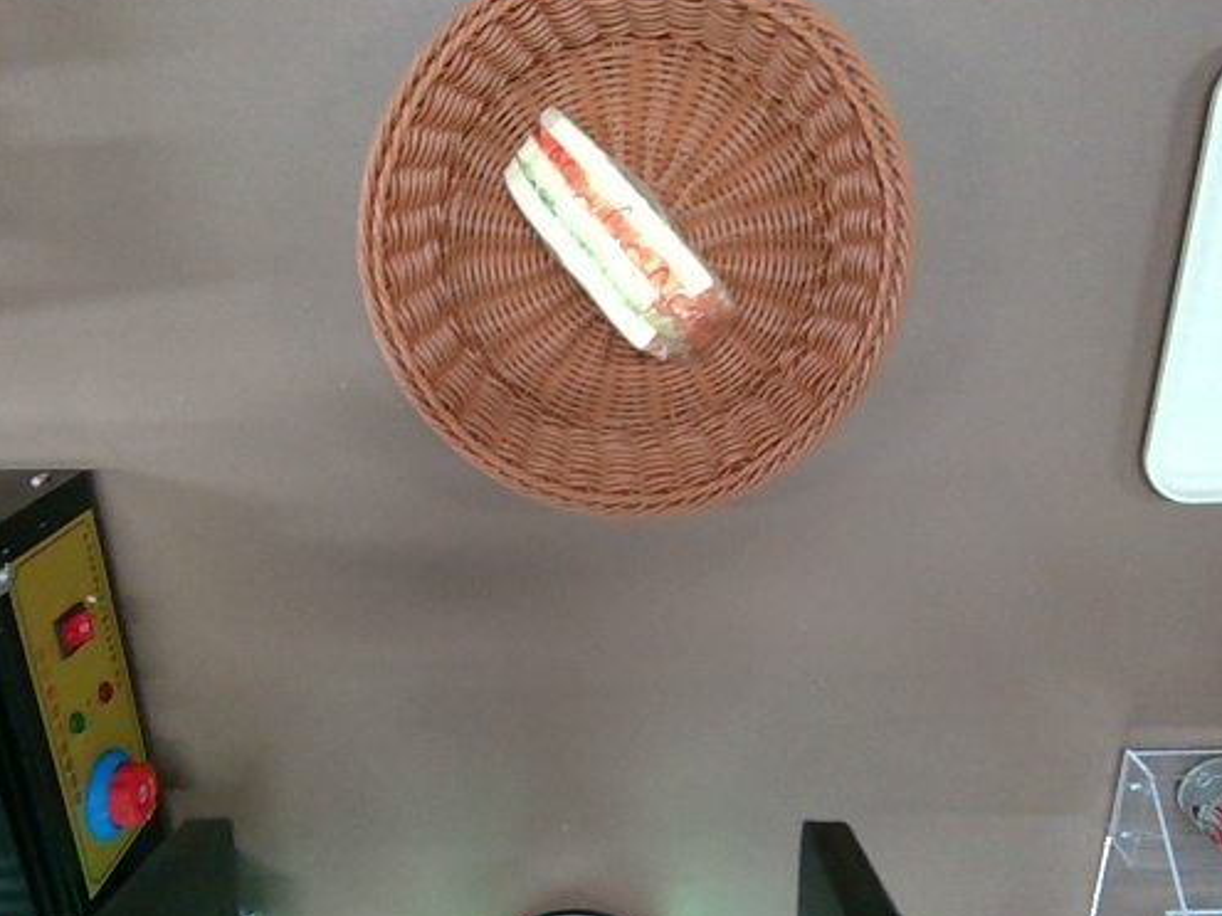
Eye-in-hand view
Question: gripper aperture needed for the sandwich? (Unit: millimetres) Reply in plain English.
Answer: Looks like 54 millimeters.

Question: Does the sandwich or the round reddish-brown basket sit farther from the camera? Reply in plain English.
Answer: The round reddish-brown basket is the farther one.

